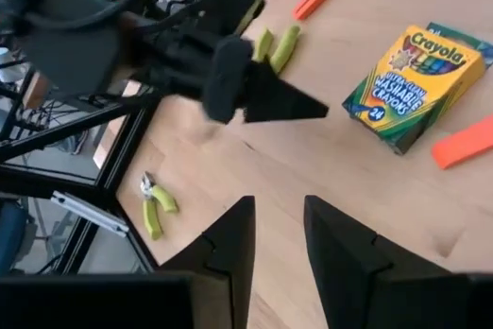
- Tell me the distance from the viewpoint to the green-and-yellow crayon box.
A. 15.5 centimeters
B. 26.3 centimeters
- B. 26.3 centimeters
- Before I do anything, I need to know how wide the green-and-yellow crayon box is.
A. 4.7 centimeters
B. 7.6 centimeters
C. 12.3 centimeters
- B. 7.6 centimeters
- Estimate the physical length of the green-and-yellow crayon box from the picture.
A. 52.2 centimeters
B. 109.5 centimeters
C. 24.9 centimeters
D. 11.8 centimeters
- D. 11.8 centimeters
